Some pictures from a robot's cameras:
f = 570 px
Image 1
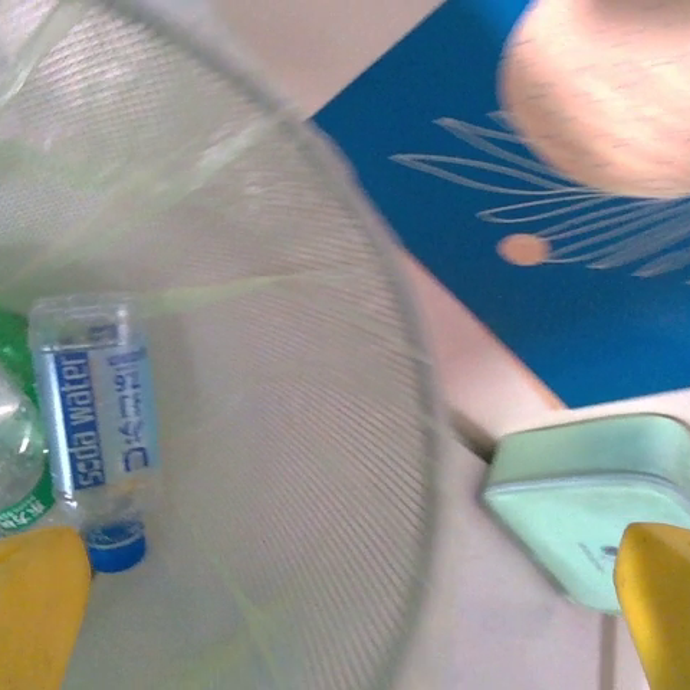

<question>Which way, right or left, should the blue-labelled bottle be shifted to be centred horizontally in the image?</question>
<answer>right</answer>
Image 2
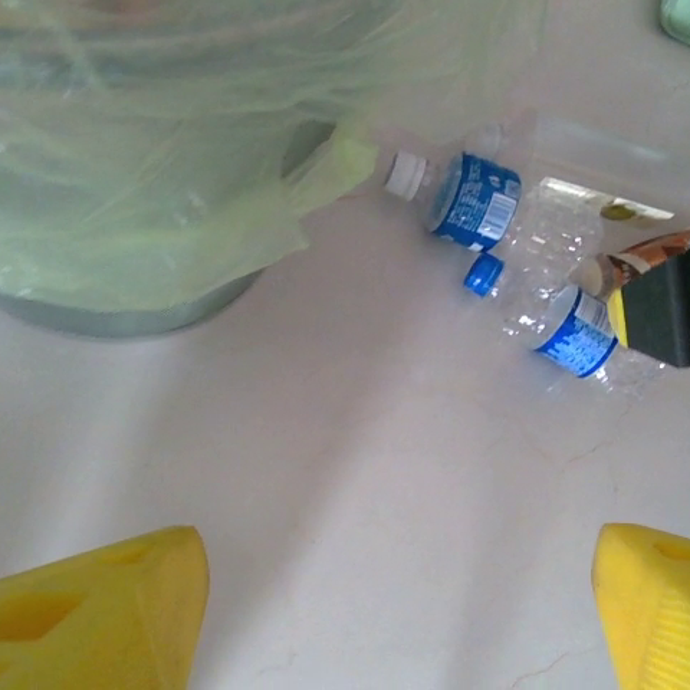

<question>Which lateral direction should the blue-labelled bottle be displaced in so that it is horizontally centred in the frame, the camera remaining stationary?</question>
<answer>left</answer>
